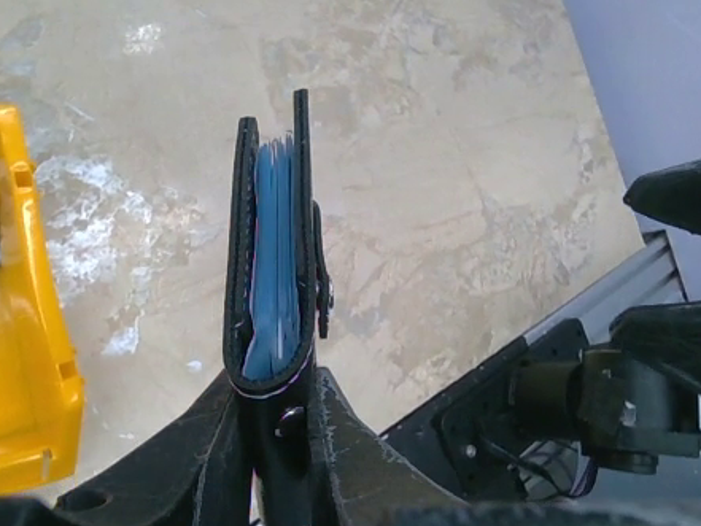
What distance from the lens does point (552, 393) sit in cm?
49.0

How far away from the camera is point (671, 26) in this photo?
62.1 cm

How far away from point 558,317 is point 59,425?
1.498ft

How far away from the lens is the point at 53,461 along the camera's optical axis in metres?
0.287

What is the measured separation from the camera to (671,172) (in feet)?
0.702

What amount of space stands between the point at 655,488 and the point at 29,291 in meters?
0.616

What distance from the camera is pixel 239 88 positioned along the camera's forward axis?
1.401 feet

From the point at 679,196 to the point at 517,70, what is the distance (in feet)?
1.400

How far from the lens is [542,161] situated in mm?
612

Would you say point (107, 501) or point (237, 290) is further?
point (237, 290)

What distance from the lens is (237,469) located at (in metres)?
0.103

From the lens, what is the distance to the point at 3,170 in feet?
0.891

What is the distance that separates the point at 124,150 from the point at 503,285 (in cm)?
34.0

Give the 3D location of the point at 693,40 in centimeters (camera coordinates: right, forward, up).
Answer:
(32.9, 61.2, 21.3)

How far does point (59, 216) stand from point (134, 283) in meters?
0.057

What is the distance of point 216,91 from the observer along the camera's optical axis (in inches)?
16.40

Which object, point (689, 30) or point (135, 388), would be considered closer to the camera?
point (135, 388)

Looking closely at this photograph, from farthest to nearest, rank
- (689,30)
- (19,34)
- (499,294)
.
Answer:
(689,30) → (499,294) → (19,34)

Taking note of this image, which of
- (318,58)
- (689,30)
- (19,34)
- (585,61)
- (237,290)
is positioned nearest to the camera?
(237,290)

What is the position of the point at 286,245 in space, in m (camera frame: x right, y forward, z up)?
(-0.012, 0.119, 0.003)

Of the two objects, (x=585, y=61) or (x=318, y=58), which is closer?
(x=318, y=58)

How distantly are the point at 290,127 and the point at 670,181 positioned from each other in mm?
285

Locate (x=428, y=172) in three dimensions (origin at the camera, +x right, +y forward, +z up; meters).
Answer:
(0.064, 0.521, 0.075)
